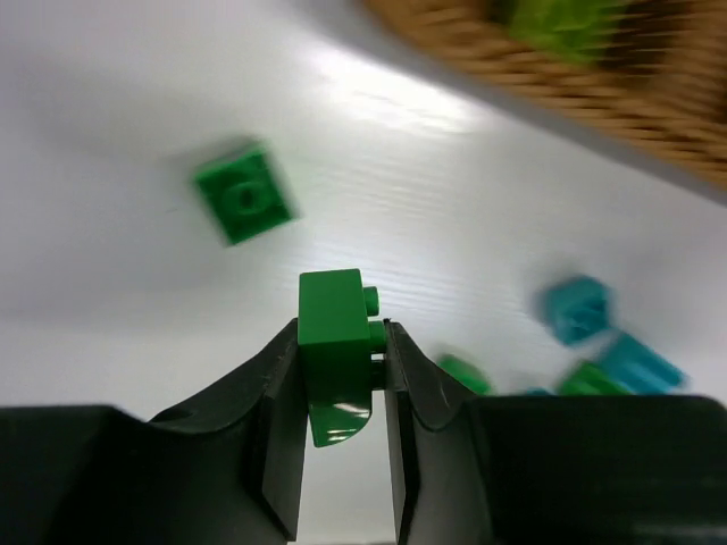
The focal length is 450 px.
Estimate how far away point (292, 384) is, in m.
0.101
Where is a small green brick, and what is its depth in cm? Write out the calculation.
Location: (241, 192)
Opposite edges: (225, 157), (259, 233)
Span in pixels = √((259 − 225)² + (233 − 157)²) = 83 px
True span ≈ 3.3 cm
Depth = focal length × true span ÷ span in pixels = 450 × 3.3 ÷ 83 = 17.9 cm
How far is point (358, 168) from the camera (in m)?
0.206
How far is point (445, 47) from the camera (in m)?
0.136
